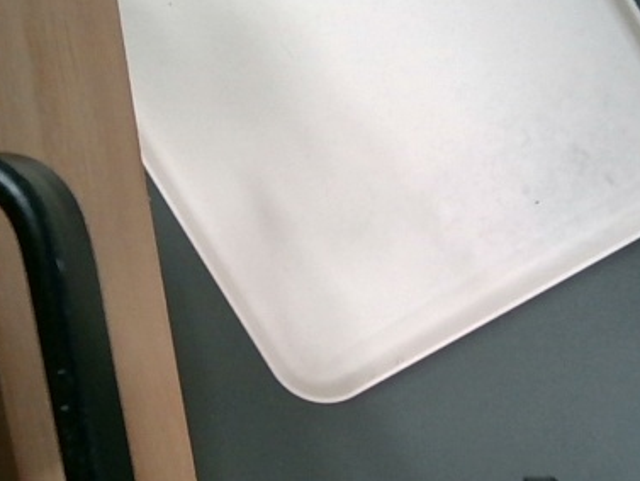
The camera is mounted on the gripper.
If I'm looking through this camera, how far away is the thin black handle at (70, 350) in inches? The camera is 4.4 inches from the thin black handle at (70, 350).
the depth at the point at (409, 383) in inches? 15.0 inches, roughly.
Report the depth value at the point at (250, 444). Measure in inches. Approximately 16.0 inches.
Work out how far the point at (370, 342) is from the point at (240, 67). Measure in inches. 6.9 inches or so.
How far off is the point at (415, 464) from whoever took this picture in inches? Roughly 15.2 inches from the viewpoint.
